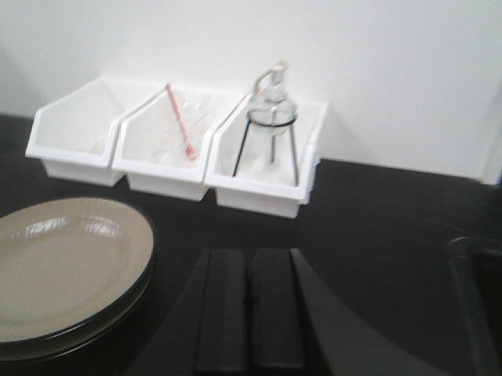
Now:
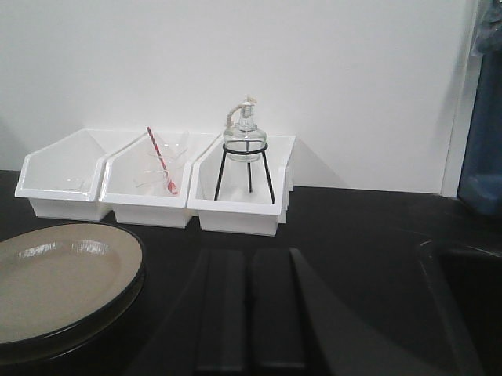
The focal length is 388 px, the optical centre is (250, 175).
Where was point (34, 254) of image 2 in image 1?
[41, 229]
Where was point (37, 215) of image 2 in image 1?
[48, 173]
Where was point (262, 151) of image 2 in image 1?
[289, 124]
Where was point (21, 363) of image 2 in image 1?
[25, 360]
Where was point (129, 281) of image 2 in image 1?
[138, 275]
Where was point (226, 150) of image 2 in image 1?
[250, 120]
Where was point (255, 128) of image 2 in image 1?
[284, 98]
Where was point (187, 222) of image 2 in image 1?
[204, 195]
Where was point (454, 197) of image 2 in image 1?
[495, 185]
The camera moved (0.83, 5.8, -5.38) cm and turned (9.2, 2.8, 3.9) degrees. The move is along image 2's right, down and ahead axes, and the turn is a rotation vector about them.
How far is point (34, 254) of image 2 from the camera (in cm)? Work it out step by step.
Match in image 1: (41, 229)
Lens distortion: small
With the camera's turn undone = (41, 229) rotated by (-9.2, -2.8, -3.9) degrees = (13, 313)
Shift in y = 313 - 254 = 59 px
Pixels from centre = 313 - 175 = 138 px
Depth = (focal length · move down - pixels from centre · move ahead) / shift = (388 · 5.8 - 138 · (-5.38)) / 59 = (2250.4 - (-742.44)) / 59 = 2992.84 / 59 = 50.7 cm
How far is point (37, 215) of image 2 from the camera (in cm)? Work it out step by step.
Match in image 1: (48, 173)
Lens distortion: small
With the camera's turn undone = (48, 173) rotated by (-9.2, -2.8, -3.9) degrees = (22, 252)
Shift in y = 252 - 215 = 37 px
Pixels from centre = 252 - 175 = 77 px
Depth = (focal length · move down - pixels from centre · move ahead) / shift = (388 · 5.8 - 77 · (-5.38)) / 37 = (2250.4 - (-414.26)) / 37 = 2664.66 / 37 = 72.0 cm
